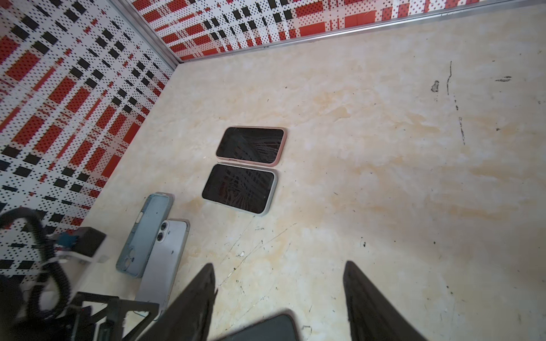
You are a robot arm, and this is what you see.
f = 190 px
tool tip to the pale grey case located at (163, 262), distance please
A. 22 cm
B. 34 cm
B. 34 cm
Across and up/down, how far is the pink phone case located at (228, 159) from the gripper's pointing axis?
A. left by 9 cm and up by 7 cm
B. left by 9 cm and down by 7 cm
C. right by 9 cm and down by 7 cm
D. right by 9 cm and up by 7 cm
B. left by 9 cm and down by 7 cm
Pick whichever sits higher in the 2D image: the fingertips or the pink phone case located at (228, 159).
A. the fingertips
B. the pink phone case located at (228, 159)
B. the pink phone case located at (228, 159)
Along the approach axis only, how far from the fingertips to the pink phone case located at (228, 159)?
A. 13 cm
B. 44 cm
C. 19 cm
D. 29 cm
D. 29 cm
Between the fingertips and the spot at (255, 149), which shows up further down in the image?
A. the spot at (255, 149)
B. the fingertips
B. the fingertips
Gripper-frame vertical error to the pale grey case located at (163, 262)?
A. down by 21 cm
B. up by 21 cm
A. down by 21 cm
